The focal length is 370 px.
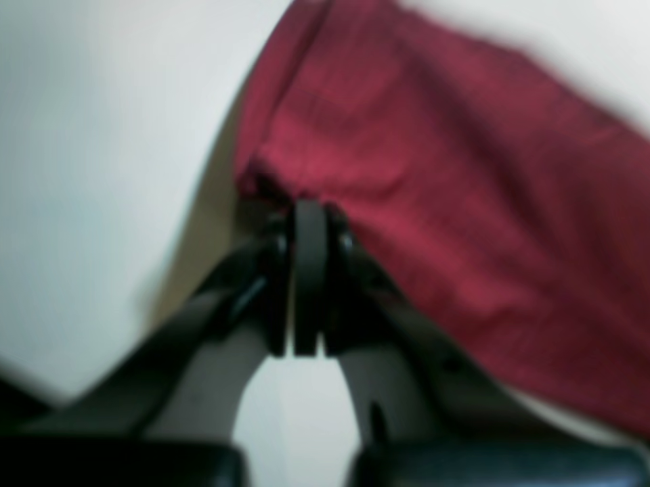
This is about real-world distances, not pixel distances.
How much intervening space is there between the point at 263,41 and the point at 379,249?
0.478 feet

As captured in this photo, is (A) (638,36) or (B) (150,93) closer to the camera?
(B) (150,93)

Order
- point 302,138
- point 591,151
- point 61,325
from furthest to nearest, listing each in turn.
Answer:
point 591,151 > point 302,138 > point 61,325

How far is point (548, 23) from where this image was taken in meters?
0.32

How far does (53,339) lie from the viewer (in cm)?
15.3

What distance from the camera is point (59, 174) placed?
16.8cm

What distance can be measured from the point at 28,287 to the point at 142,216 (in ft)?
0.19

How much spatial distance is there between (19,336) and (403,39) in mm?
287

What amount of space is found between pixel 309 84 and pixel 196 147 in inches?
3.16

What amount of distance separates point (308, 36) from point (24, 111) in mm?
166

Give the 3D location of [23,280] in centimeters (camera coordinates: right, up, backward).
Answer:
(-13.4, -1.6, -15.4)

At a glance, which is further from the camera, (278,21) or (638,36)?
(638,36)

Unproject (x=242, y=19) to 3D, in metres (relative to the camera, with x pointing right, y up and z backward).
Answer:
(-0.051, 0.137, -0.223)

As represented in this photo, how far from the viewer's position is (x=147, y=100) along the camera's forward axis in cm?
19.1

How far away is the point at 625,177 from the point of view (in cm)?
31.0

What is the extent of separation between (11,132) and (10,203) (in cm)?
3.6

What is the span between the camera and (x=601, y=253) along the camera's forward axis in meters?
0.28

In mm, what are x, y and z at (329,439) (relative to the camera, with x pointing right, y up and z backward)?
(2, -101, -189)

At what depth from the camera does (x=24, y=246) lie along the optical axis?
0.513ft

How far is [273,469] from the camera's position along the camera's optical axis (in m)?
0.18

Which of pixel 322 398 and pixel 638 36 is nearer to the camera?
pixel 322 398

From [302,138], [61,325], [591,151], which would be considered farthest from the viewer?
[591,151]

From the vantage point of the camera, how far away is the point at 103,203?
17.2cm
